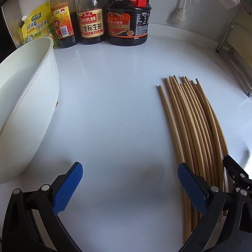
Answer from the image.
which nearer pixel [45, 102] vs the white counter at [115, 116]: pixel [45, 102]
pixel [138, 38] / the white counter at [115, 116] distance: 20.1 centimetres
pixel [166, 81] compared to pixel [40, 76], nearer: pixel [40, 76]
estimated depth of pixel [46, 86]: 10.8 centimetres
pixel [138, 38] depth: 21.6 centimetres
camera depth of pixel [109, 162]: 12.9 centimetres
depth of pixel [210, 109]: 15.5 centimetres
